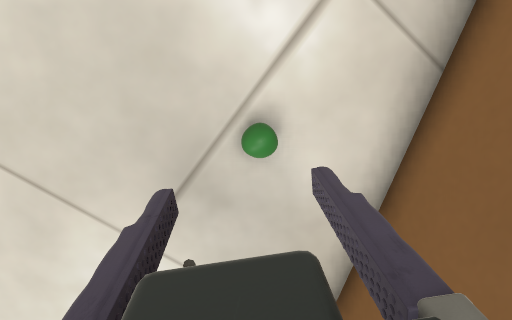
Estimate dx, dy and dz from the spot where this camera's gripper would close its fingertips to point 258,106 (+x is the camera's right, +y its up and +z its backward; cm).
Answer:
(1.0, 7.2, -11.7)

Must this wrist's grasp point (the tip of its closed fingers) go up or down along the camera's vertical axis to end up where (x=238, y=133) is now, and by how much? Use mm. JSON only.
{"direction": "up", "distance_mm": 46}

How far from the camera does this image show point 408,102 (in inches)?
11.55

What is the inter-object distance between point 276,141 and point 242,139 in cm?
3.3

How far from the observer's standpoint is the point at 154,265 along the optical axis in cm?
11.9

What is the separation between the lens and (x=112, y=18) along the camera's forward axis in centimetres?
25.0

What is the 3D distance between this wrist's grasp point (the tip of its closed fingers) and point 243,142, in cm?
10.8

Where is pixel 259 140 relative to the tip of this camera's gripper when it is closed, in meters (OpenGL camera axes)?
(0.010, 0.036, -0.093)

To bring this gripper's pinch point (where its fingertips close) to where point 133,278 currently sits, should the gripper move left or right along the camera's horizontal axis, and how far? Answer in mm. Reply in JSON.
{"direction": "left", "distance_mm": 37}

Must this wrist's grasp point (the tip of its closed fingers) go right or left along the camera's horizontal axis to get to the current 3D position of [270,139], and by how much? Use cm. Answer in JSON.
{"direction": "right", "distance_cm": 2.1}

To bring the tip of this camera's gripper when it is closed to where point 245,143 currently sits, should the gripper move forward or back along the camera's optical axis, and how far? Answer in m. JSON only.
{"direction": "forward", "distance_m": 0.099}

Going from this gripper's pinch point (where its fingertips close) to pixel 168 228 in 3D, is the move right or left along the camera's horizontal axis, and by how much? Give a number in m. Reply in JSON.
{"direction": "left", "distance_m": 0.038}

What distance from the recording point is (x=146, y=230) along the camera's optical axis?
0.404ft

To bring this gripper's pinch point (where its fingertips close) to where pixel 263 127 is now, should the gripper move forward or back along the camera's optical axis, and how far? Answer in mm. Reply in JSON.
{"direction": "forward", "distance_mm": 100}

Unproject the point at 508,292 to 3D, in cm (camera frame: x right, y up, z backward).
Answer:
(16.2, -8.5, -18.0)

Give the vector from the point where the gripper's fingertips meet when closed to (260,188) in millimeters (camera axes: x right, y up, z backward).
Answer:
(12, -14, -148)

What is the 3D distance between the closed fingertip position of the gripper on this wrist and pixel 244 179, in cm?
14.3

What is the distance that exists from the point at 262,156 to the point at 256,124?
3.2cm

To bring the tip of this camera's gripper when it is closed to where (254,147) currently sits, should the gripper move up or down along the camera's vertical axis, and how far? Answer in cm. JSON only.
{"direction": "up", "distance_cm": 3.0}

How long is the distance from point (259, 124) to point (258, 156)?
0.031 metres
